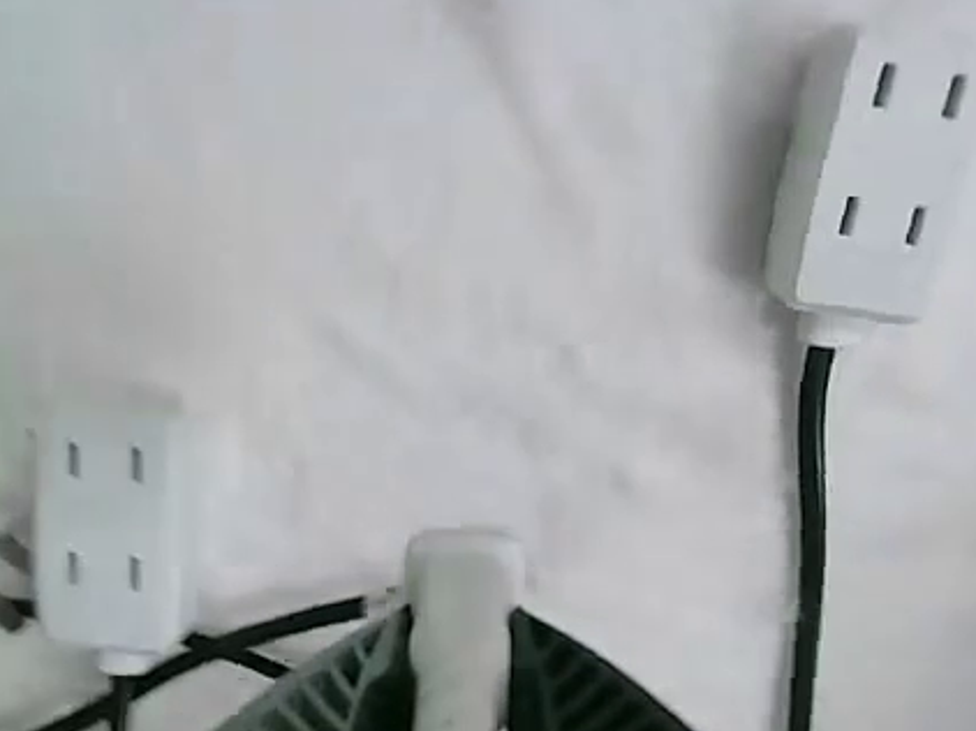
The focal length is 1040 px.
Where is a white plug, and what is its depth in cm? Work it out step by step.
Pixel: (884, 121)
Endpoints: (832, 345), (905, 46)
Size in pixels = √((905 - 832)² + (345 - 46)²) = 308 px
True size ≈ 5.6 cm
Distance from the camera = focal length · true size / size in pixels = 1040 · 5.6 / 308 = 18.9 cm
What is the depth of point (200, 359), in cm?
21.7
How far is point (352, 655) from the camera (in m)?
0.12
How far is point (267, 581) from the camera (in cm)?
22.9
